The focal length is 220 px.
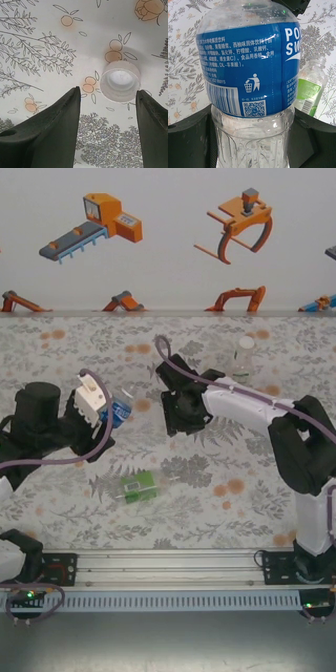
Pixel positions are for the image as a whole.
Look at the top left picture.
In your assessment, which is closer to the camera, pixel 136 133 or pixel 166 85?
pixel 166 85

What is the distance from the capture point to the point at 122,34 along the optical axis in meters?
0.152

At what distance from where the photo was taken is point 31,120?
95 mm

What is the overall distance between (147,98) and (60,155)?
0.055 metres

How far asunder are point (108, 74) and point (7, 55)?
3.30 inches

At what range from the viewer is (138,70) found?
6.47 inches

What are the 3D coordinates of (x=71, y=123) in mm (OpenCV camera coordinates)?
(-6, 20, 116)

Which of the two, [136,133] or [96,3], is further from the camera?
[136,133]

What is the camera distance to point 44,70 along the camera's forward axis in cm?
18.5

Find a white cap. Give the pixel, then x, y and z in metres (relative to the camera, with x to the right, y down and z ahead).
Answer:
(120, 81), at (0.029, -0.002, 0.168)

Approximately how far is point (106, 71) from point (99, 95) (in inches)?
1.13

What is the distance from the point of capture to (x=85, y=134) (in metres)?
0.217

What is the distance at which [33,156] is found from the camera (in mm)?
62

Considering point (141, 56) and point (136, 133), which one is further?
point (136, 133)

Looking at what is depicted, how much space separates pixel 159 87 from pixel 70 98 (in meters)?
0.081

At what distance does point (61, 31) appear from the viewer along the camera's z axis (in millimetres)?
162

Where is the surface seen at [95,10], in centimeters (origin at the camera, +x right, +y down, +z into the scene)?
(0.8, -5.0, 14.7)

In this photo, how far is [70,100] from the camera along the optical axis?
11.8 centimetres
